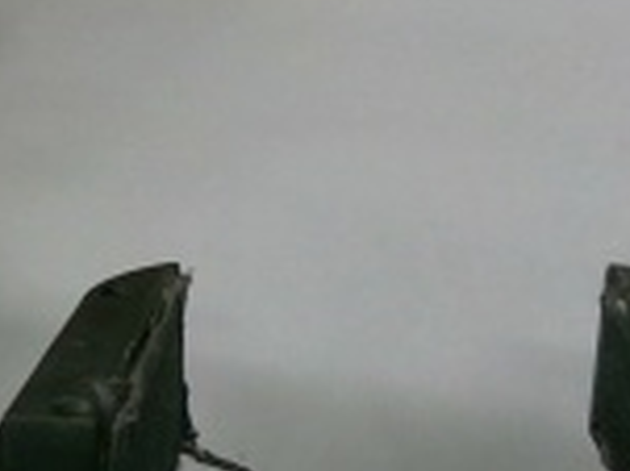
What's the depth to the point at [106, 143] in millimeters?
roughly 195 millimeters
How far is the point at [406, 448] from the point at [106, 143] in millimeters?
roughly 99 millimeters
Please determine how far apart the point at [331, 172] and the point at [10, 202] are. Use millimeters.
roughly 68 millimeters
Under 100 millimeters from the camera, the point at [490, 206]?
no
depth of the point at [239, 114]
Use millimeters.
roughly 194 millimeters
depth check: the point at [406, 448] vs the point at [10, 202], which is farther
the point at [10, 202]
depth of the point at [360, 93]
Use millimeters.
roughly 191 millimeters
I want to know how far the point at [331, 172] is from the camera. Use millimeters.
roughly 177 millimeters
